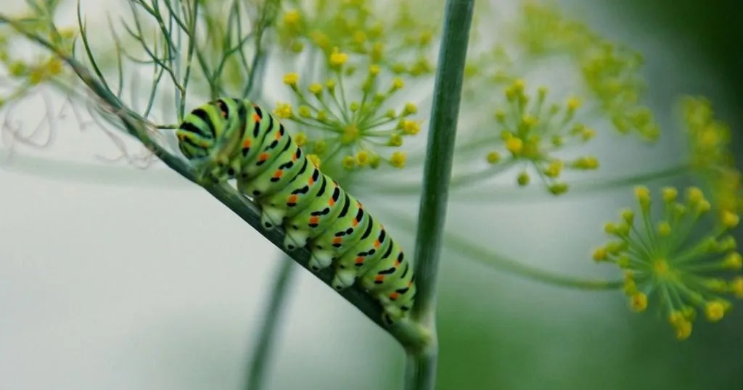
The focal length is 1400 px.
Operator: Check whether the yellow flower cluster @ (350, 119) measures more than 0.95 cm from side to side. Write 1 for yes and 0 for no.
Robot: 1
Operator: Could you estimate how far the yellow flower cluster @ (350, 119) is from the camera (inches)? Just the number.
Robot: 8.3
